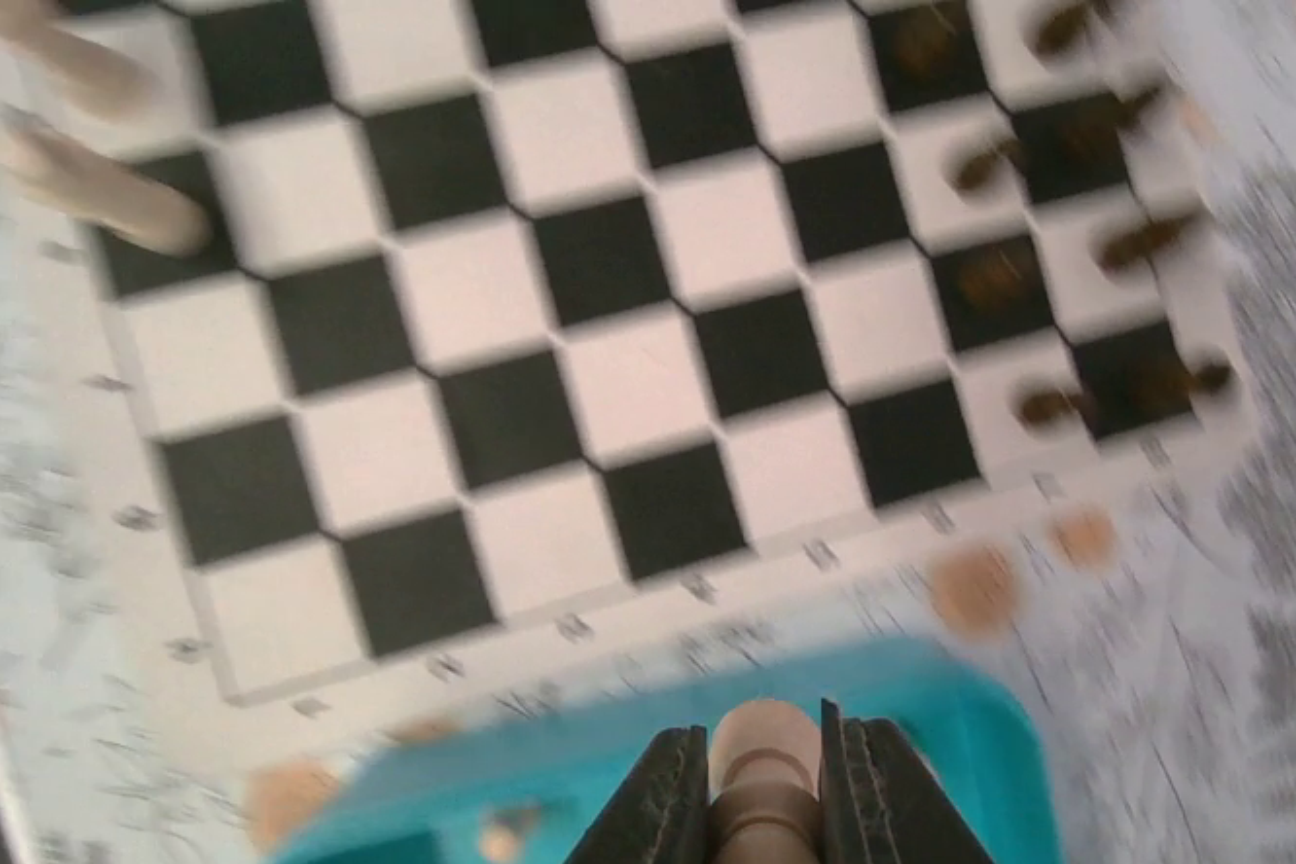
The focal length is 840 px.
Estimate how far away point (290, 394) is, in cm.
22.8
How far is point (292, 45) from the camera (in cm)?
22.7
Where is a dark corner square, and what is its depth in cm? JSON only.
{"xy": [234, 468], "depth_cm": 22.6}
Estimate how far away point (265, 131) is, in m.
0.226
